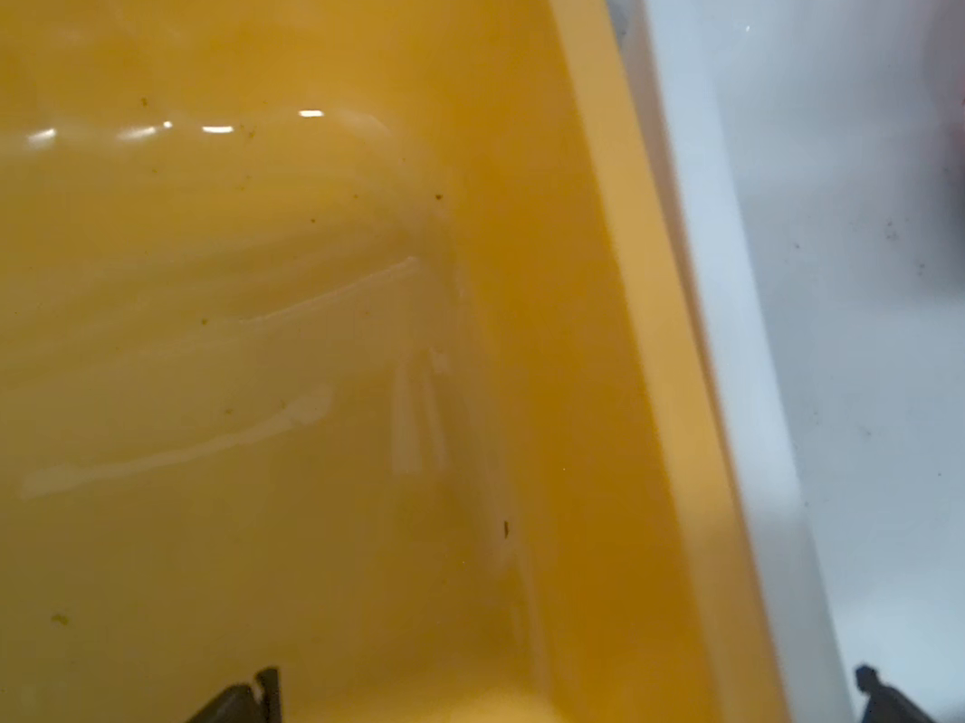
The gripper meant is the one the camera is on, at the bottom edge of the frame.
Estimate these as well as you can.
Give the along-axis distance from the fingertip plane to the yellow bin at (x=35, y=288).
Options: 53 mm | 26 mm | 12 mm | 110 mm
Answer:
53 mm
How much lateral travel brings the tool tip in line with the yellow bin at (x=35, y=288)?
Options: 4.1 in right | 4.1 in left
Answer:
4.1 in left
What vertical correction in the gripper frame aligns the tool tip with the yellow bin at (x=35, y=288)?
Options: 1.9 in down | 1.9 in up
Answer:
1.9 in up
